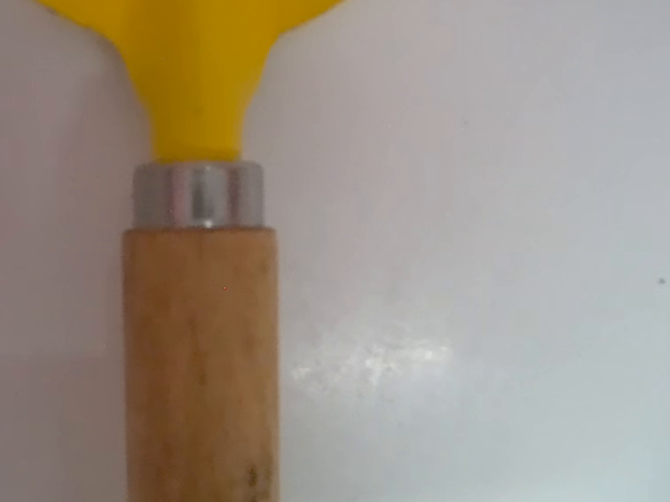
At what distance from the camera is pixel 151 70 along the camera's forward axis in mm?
77

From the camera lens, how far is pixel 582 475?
12.5 cm

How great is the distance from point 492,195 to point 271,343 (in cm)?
4.8

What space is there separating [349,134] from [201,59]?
28mm

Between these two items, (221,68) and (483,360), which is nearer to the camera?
(221,68)

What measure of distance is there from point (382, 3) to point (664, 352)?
78 millimetres

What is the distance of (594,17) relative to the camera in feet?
0.339

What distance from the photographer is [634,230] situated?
4.52 inches

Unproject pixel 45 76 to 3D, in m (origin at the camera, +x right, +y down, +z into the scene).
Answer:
(-0.042, -0.024, 0.080)

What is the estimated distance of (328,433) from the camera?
10.9 cm

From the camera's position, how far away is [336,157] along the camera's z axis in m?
0.097

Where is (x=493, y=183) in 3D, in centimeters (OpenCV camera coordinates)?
(2.4, -1.0, 10.6)

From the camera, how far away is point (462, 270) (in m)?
0.108

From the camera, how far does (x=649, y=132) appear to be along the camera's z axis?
0.111 m

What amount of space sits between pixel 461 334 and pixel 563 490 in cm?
3.9

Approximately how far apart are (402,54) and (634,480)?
0.089 metres

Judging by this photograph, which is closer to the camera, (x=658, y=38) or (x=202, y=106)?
(x=202, y=106)

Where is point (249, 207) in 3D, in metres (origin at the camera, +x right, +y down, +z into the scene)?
(-0.012, -0.005, 0.078)

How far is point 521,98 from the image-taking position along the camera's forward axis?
0.103 meters

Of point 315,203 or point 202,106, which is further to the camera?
point 315,203

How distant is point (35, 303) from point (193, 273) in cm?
3.4
